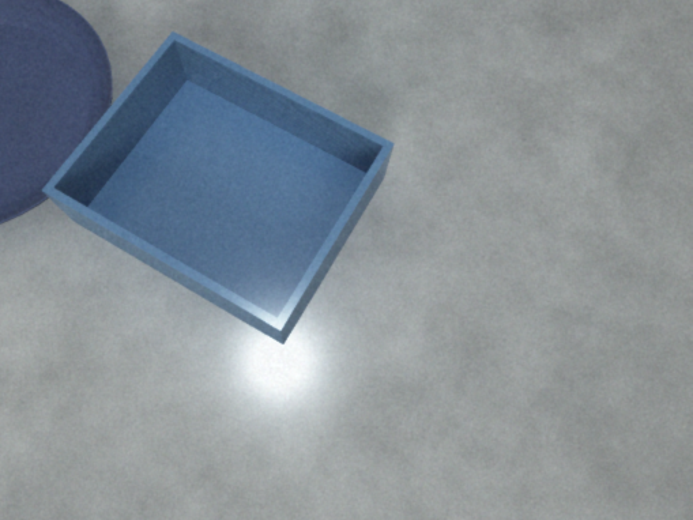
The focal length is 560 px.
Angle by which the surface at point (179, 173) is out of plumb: 90 deg
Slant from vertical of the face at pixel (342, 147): 0 deg
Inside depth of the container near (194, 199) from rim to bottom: 50 mm
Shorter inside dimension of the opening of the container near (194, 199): 147 mm
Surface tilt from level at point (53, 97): 0 deg
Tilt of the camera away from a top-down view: 19 deg
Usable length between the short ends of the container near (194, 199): 183 mm
